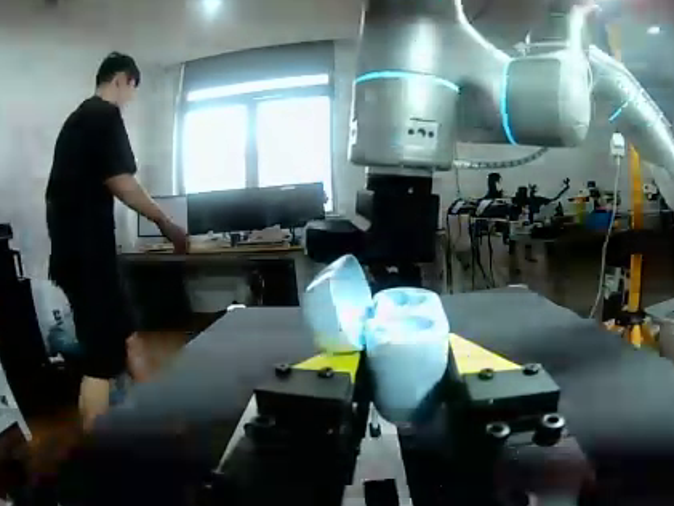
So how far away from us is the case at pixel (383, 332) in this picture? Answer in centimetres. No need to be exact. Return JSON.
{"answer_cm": 12}
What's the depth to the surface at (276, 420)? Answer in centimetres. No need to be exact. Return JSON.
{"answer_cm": 9}
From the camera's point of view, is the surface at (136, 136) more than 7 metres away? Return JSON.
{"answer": false}
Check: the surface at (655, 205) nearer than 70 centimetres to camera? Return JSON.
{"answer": false}
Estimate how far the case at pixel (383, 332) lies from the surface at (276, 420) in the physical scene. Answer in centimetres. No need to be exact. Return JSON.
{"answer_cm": 5}
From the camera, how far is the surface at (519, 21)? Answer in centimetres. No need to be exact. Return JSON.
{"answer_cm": 214}
